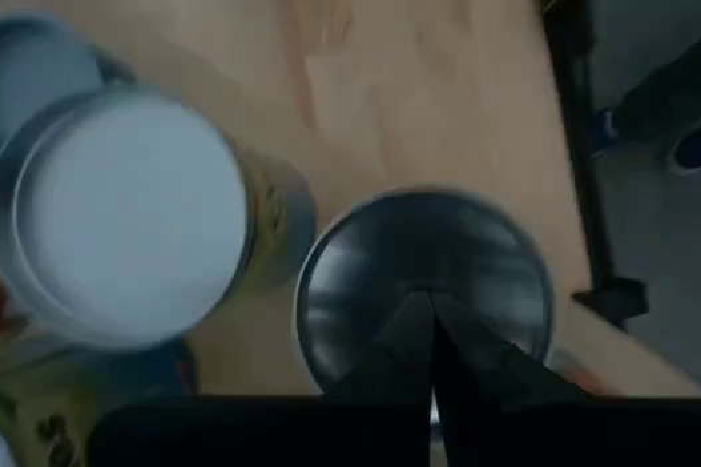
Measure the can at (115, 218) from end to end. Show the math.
True size ≈ 7.0 cm
Edges: (3, 277), (238, 155)
Size in pixels = √((238 - 3)² + (277 - 155)²) = 265 px
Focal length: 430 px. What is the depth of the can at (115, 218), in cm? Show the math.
Depth = focal length · true size / size in pixels = 430 · 7.0 / 265 = 11.4 cm
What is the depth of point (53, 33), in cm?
17.5
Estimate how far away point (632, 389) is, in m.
0.216
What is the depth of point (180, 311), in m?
0.113
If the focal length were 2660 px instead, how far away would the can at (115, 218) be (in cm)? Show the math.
Depth = focal length · true size / size in pixels = 2660 · 7.0 / 265 = 70.3 cm
